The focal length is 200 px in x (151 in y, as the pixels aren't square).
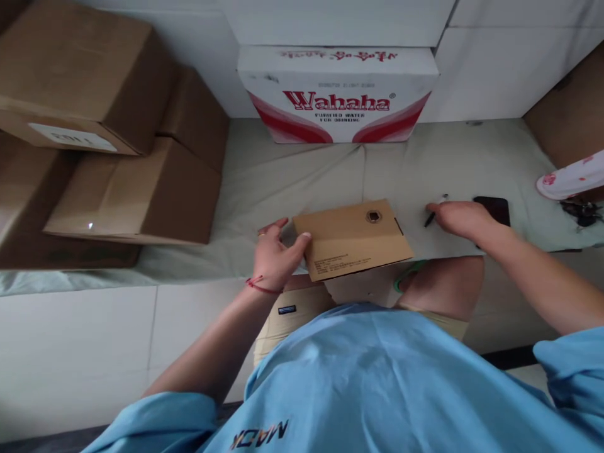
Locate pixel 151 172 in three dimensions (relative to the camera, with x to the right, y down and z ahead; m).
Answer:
(-0.206, -0.104, 0.362)

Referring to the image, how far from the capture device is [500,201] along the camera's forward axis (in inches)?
14.36

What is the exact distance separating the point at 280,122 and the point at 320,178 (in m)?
0.164

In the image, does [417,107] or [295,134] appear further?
[295,134]

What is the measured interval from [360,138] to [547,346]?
0.592 m

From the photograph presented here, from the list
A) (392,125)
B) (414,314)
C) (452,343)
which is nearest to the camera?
(452,343)

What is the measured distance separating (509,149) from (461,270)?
1.531 feet

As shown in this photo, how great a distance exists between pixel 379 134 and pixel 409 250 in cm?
37.3

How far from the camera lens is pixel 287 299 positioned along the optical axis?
0.457 metres

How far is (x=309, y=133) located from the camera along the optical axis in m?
0.472

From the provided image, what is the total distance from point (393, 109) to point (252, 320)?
21.52 inches

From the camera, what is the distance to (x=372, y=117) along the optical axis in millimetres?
397

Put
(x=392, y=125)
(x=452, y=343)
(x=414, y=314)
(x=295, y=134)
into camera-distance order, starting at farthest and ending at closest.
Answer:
(x=295, y=134) → (x=392, y=125) → (x=414, y=314) → (x=452, y=343)

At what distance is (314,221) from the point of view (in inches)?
15.01

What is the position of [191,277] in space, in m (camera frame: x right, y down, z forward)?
(-0.206, 0.132, 0.470)

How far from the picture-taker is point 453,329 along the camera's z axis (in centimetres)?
37.6

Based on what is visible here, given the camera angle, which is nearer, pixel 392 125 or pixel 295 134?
pixel 392 125

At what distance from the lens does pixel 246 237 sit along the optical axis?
18.44 inches

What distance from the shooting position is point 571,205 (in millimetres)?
320

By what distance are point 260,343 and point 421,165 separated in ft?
2.122

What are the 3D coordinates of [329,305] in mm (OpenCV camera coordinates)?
(72, 268, 512)

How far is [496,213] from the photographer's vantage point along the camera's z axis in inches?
14.09
